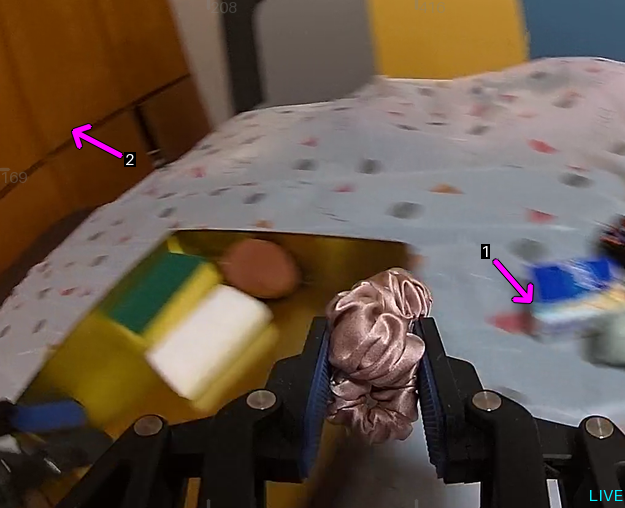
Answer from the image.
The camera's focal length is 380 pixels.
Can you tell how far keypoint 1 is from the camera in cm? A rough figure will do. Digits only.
25
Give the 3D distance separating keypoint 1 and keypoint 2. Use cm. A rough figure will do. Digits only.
126
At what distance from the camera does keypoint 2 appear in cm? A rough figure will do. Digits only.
99
